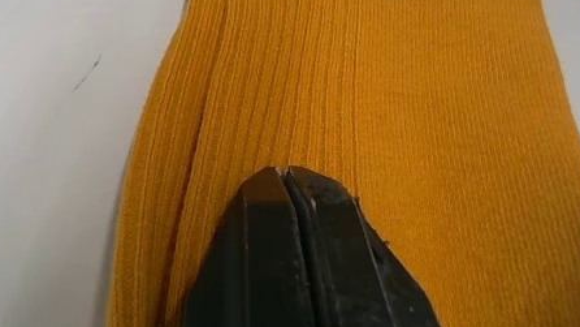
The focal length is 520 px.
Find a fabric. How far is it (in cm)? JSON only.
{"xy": [363, 43], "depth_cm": 12.2}
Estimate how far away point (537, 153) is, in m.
0.103
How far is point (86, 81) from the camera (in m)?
0.112
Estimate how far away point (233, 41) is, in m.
0.115
